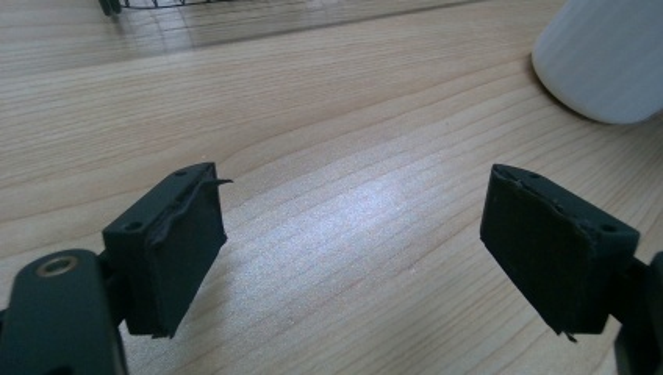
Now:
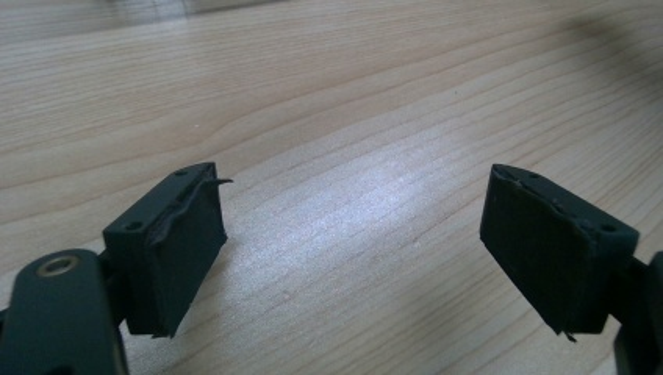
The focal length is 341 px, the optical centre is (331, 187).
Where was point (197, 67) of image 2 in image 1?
[204, 99]
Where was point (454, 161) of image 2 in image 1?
[446, 190]
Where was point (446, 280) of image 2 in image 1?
[439, 305]
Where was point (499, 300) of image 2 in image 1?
[489, 324]
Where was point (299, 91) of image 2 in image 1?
[300, 122]
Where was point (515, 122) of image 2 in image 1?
[502, 152]
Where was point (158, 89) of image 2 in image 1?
[167, 120]
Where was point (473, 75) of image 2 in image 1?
[462, 107]
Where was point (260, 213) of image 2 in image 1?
[265, 241]
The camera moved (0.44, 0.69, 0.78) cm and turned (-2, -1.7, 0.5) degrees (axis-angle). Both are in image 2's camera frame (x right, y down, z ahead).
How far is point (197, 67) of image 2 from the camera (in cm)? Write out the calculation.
Match in image 1: (204, 99)
Lens distortion: small
With the camera's turn undone = (204, 99) rotated by (2, 1.7, -0.5) degrees = (213, 88)
Shift in y = 88 − 67 = 21 px
Pixels from centre = 88 − 187 = -99 px
Depth = (focal length × move down − pixels from centre × move ahead) ÷ shift = (341 × 0.69 − (-99) × 0.78) ÷ 21 = (235.29 − (-77.22)) ÷ 21 = 312.51 ÷ 21 = 14.9 cm
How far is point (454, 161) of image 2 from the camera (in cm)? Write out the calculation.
Match in image 1: (446, 190)
Lens distortion: small
With the camera's turn undone = (446, 190) rotated by (2, 1.7, -0.5) degrees = (457, 177)
Shift in y = 177 − 161 = 16 px
Pixels from centre = 177 − 187 = -10 px
Depth = (focal length × move down − pixels from centre × move ahead) ÷ shift = (341 × 0.69 − (-10) × 0.78) ÷ 16 = (235.29 − (-7.8)) ÷ 16 = 243.09 ÷ 16 = 15.2 cm
